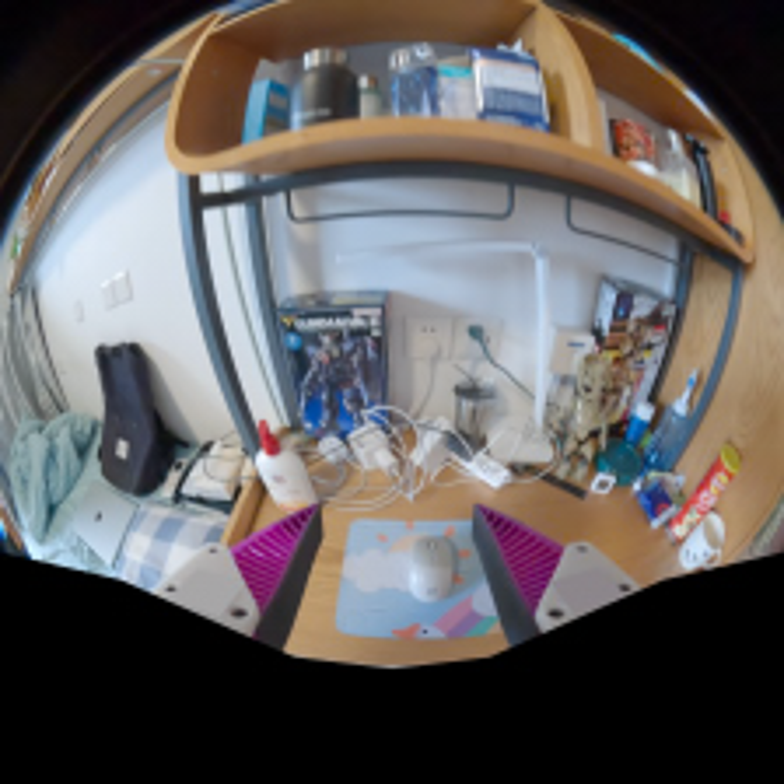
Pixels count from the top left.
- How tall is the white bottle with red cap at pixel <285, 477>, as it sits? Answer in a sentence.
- It's 156 millimetres tall.
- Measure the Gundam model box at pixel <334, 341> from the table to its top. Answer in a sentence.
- It stands 304 millimetres high.
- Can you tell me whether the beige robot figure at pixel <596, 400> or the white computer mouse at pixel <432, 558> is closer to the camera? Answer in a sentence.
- The white computer mouse sits closer.
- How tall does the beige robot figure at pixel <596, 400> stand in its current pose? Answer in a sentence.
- It's 220 millimetres tall.
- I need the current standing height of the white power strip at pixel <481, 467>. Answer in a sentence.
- It's 45 millimetres tall.
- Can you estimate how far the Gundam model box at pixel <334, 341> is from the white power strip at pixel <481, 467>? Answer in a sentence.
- They're about 343 millimetres apart.
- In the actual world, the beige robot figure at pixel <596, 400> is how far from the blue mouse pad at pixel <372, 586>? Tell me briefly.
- 513 millimetres
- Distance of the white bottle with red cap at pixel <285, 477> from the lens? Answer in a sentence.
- The white bottle with red cap at pixel <285, 477> sits about 440 millimetres away.
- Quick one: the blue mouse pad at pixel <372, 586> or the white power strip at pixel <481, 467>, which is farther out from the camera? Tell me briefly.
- Probably the white power strip.
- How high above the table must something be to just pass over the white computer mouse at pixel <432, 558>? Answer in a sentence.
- Its top is 41 millimetres up.
